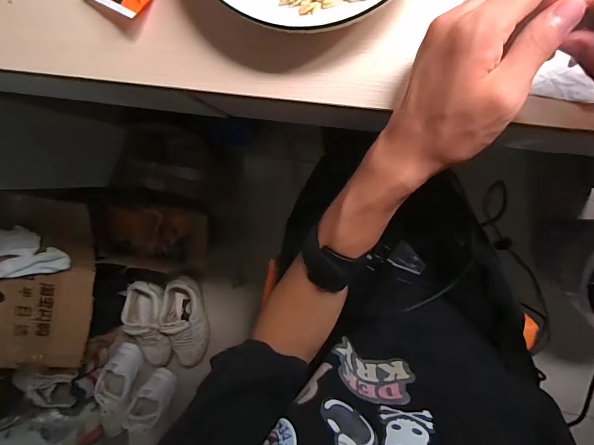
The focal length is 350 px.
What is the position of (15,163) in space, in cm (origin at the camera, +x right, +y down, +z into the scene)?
(-53.6, -11.4, 68.1)

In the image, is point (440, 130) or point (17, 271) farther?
point (17, 271)

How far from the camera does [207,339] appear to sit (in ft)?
3.428

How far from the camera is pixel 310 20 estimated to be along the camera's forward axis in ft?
0.795

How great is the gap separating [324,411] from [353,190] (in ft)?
0.583

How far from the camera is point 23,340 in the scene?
0.832 metres

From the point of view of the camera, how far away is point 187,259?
90.3 cm

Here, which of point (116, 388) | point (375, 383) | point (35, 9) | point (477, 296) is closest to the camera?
point (35, 9)

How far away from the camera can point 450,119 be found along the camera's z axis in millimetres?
198

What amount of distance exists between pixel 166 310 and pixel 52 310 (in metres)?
0.264

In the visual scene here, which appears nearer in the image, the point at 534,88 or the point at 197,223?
the point at 534,88

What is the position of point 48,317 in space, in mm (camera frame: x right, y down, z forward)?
(-611, 233, 888)

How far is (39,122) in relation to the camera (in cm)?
69.9

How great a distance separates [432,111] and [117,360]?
43.63 inches

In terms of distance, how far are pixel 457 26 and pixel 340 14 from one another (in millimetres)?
87

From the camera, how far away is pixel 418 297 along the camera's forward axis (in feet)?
1.329

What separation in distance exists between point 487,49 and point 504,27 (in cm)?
1.3

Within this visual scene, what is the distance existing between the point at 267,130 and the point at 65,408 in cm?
95.6

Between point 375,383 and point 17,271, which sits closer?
point 375,383

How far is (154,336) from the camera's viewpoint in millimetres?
1007

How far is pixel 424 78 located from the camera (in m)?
0.204

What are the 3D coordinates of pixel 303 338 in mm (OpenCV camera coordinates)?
(6, 100, 307)

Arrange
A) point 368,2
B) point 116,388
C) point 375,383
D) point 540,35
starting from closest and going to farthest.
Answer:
point 540,35
point 368,2
point 375,383
point 116,388
